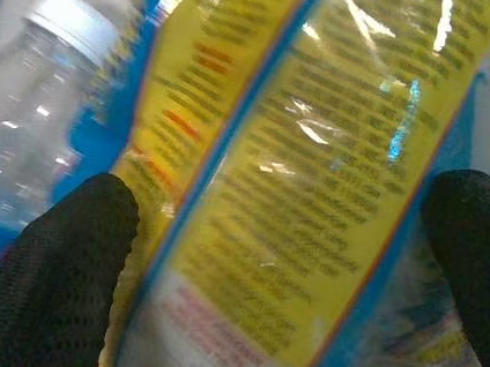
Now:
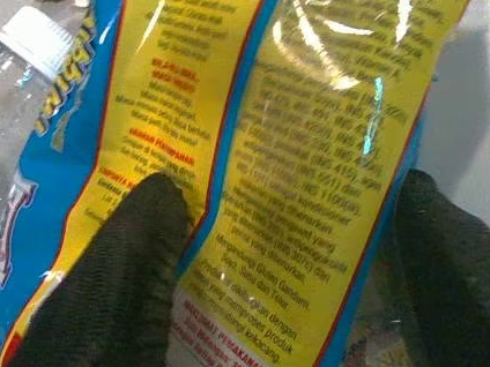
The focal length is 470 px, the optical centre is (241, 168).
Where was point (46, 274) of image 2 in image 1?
hidden
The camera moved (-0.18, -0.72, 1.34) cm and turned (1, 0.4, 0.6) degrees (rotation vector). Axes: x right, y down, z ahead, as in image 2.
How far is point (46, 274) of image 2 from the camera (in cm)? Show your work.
Match in image 1: hidden, so can't triangulate
Estimated depth ≈ 11.6 cm
